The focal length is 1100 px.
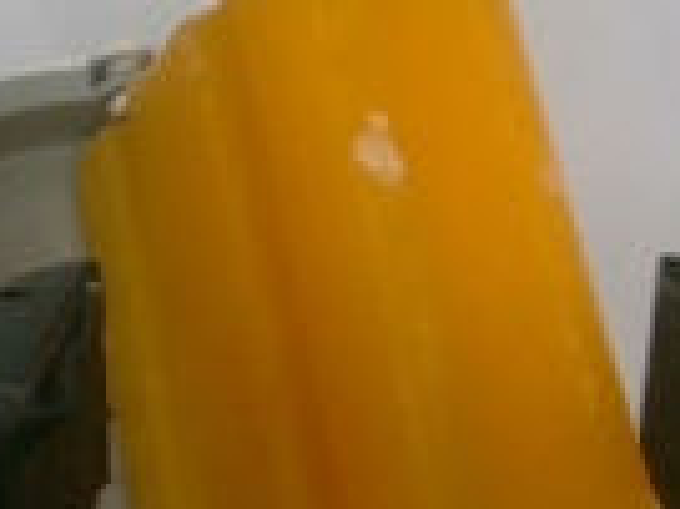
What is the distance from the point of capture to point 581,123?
0.21 m

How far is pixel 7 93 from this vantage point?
168mm

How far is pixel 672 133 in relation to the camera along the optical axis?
0.21 m

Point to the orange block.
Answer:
(405, 435)

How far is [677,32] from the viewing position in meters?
0.22
